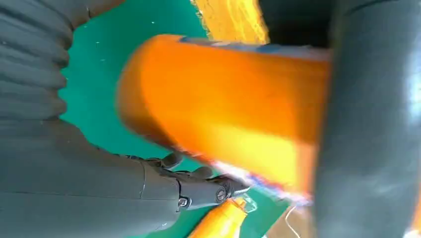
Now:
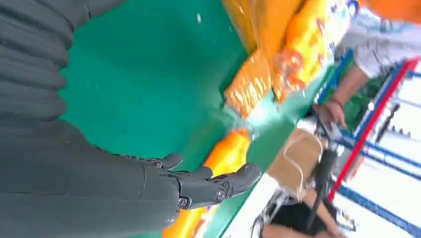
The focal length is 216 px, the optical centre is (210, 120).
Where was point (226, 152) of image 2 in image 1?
[216, 224]
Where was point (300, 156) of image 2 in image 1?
[304, 223]
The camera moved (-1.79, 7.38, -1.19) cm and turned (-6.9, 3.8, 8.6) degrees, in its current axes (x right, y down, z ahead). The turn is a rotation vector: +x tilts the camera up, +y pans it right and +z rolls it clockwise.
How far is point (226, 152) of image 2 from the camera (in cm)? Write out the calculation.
Same point in image 1: (216, 224)
Lens distortion: small
Without the rotation = (216, 224) rotated by (6.9, -3.8, -8.6) degrees = (215, 193)
Shift in y = 193 - 152 = 41 px
Pixels from centre = 193 - 120 = 73 px
Depth = (focal length * move down - pixels from centre * move ahead) / shift = (216 * 7.38 - 73 * (-1.19)) / 41 = (1594.08 - (-86.87)) / 41 = 1680.95 / 41 = 41.0 cm
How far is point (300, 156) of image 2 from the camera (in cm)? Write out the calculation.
Same point in image 1: (304, 223)
Lens distortion: small
Without the rotation = (304, 223) rotated by (6.9, -3.8, -8.6) degrees = (295, 178)
Shift in y = 178 - 156 = 22 px
Pixels from centre = 178 - 120 = 58 px
Depth = (focal length * move down - pixels from centre * move ahead) / shift = (216 * 7.38 - 58 * (-1.19)) / 22 = (1594.08 - (-69.02)) / 22 = 1663.1 / 22 = 75.6 cm
